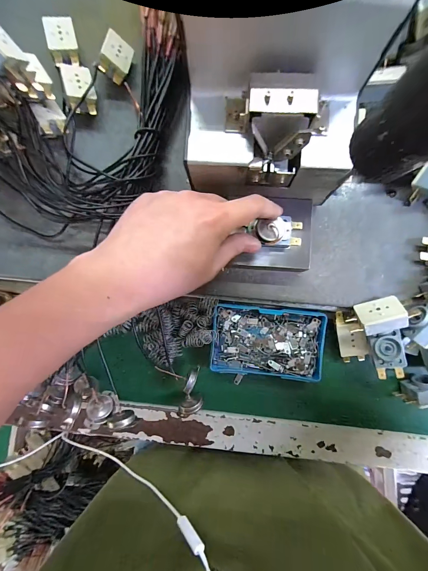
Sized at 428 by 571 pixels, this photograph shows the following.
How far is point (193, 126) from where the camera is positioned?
0.203 m

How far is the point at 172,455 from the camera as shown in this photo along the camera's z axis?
32.8 cm

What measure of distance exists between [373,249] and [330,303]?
70 millimetres

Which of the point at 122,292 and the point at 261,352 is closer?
the point at 122,292

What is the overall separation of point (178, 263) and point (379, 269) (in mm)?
211

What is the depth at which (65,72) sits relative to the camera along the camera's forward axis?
26.7cm

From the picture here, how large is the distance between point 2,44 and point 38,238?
0.158 metres

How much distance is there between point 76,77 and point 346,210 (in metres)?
0.304

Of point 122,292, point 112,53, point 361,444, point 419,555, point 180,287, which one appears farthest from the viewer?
point 361,444

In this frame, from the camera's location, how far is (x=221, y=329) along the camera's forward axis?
29.0 cm

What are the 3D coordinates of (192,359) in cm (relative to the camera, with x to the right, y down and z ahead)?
(-2.4, 8.3, 30.1)

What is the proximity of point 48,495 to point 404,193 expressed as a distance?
87.1 cm

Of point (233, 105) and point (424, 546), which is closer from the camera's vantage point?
point (233, 105)

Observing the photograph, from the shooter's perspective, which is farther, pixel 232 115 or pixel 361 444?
pixel 361 444

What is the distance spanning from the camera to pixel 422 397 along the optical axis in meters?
0.266

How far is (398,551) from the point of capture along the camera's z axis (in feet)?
0.756

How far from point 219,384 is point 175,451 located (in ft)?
0.370

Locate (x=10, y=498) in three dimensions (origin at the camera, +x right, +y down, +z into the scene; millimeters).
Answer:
(-440, 458, 579)

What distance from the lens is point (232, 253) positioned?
0.227 m

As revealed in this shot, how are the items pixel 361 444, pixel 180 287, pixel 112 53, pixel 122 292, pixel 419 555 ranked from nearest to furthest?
pixel 122 292 → pixel 180 287 → pixel 419 555 → pixel 112 53 → pixel 361 444

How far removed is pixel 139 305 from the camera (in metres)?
0.174

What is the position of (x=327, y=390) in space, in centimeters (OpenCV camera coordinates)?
(12.5, 11.6, 29.7)

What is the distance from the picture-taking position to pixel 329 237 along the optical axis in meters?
0.274
